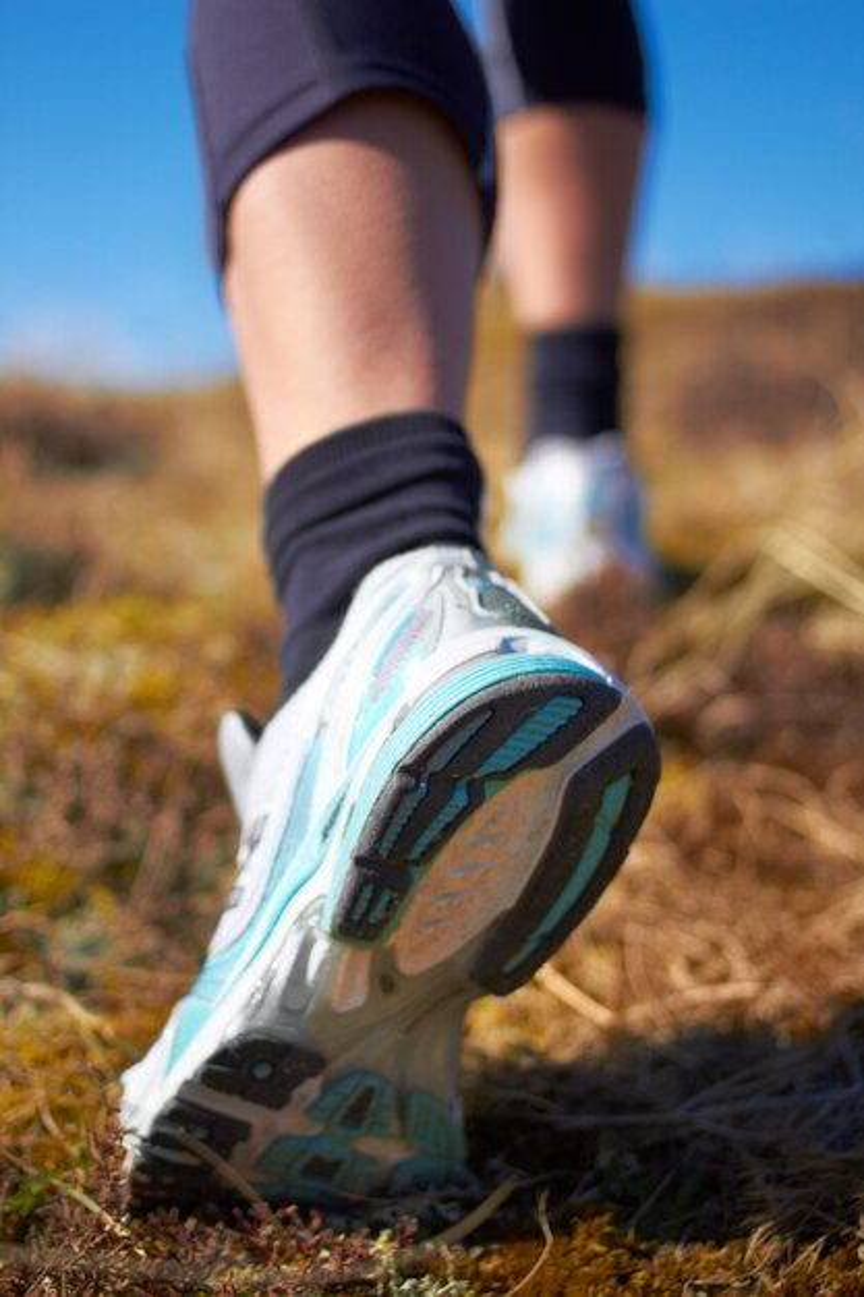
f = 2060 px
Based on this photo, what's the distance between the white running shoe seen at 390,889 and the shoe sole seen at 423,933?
2.8 cm
